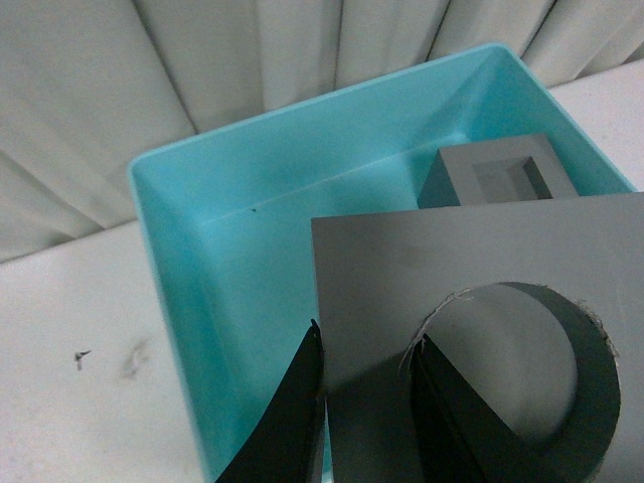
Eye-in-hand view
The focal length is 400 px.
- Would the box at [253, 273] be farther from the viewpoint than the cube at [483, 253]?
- Yes
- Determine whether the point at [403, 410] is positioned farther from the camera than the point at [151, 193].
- No
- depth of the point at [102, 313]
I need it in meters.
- The distance between the lens and the point at [102, 313] is 0.338 meters.
